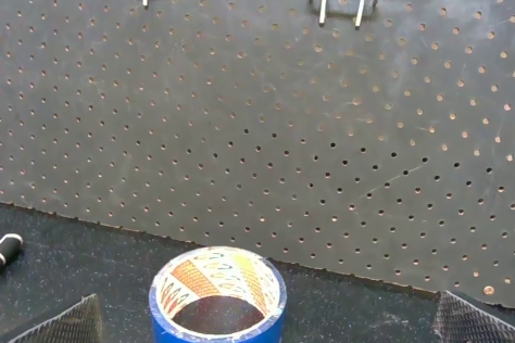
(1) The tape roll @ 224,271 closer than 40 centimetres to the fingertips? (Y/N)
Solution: Y
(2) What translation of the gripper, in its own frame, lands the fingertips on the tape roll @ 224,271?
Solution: 3.8 centimetres to the left; 11.6 centimetres down; 14.2 centimetres forward
